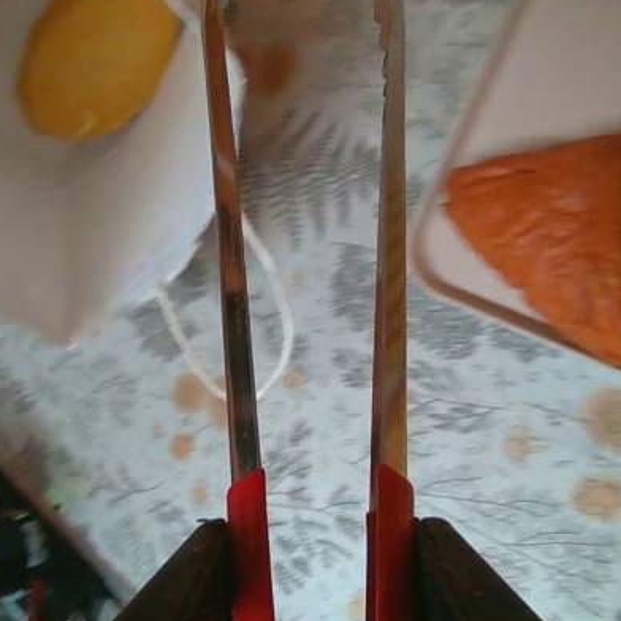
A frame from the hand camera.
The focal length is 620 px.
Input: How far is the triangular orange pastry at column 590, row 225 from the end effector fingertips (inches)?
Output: 9
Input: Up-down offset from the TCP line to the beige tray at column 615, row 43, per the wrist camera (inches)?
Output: up: 3
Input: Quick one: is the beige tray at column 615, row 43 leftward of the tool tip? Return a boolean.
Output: False
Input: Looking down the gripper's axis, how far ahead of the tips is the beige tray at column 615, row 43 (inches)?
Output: 11
